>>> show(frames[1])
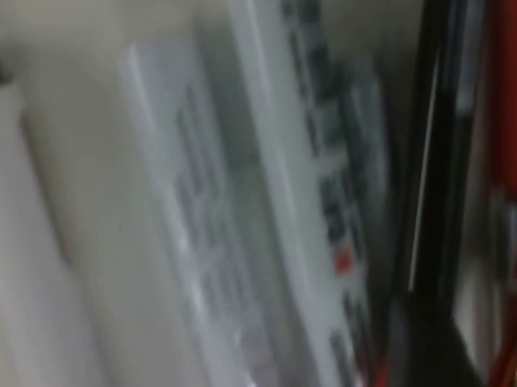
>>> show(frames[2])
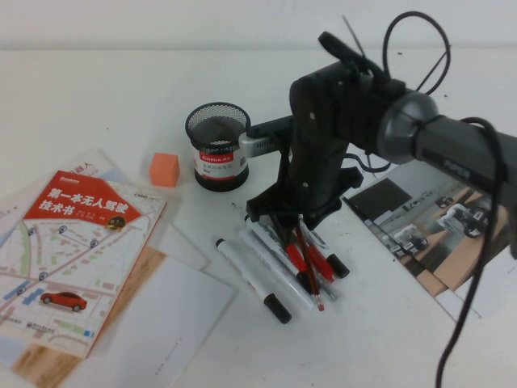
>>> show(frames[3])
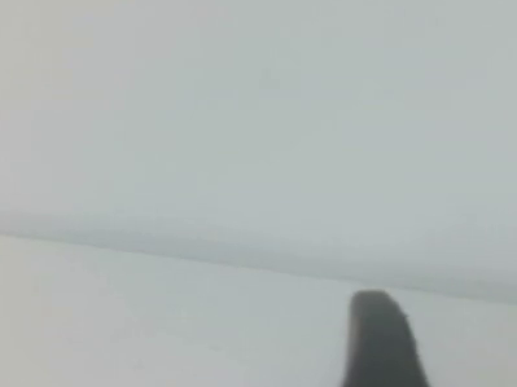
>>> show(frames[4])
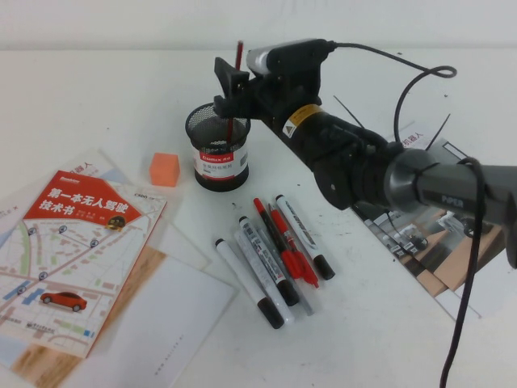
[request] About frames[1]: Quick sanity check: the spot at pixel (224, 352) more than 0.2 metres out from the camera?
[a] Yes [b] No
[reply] b
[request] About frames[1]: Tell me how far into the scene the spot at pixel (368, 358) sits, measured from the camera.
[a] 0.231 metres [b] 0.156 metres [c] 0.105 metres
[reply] b
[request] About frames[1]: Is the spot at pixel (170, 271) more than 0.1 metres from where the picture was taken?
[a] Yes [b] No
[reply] a
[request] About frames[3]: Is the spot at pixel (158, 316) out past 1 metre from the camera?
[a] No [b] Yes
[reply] a
